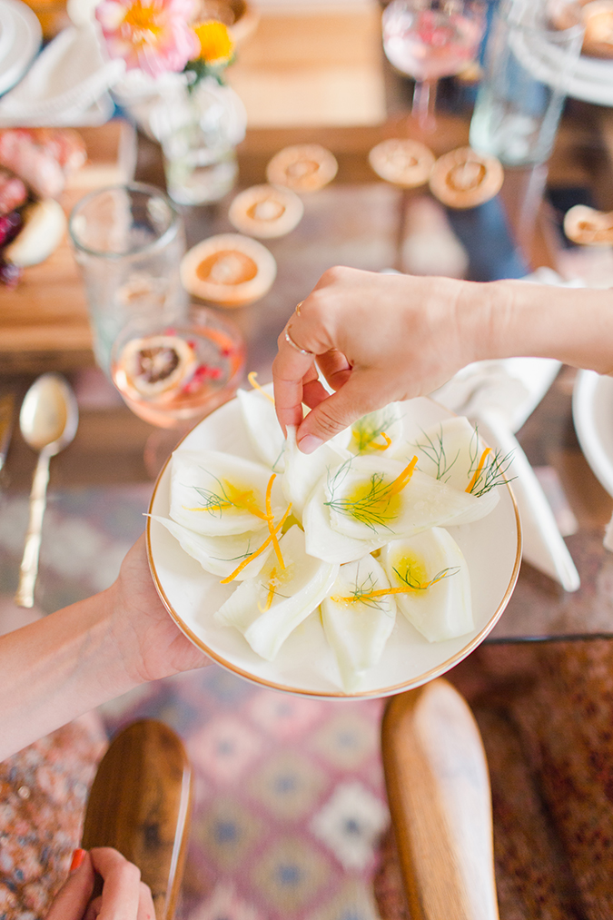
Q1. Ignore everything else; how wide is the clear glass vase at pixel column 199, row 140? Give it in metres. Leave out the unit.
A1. 0.076

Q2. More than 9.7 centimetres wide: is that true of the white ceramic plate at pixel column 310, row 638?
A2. Yep

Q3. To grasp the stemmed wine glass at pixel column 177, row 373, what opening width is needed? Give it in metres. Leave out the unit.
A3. 0.089

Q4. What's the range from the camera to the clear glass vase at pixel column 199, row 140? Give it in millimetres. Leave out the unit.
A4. 665

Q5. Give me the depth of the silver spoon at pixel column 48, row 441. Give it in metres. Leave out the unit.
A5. 0.546

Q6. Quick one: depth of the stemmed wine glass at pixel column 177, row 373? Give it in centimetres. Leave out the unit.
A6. 55.6

